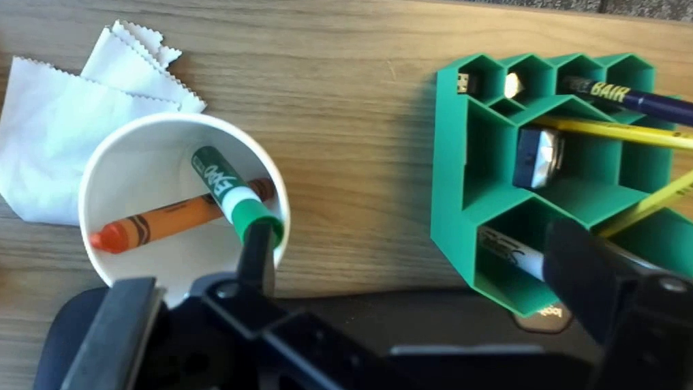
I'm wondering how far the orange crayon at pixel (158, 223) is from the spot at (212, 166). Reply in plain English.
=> The direct distance between the spot at (212, 166) and the orange crayon at pixel (158, 223) works out to 4.7 centimetres.
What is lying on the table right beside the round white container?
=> White cloths with zigzag edges.
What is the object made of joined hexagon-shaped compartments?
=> It is a desk organizer holding pens, pencils and other small items.
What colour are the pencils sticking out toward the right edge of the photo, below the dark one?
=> They are yellow.
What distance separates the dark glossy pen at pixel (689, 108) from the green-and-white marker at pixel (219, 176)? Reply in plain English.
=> A string stretched from the dark glossy pen at pixel (689, 108) to the green-and-white marker at pixel (219, 176) would measure 21.7 centimetres.
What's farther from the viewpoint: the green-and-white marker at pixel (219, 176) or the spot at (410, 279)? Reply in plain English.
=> Of the green-and-white marker at pixel (219, 176) and the spot at (410, 279), the one farther from the camera is the spot at (410, 279).
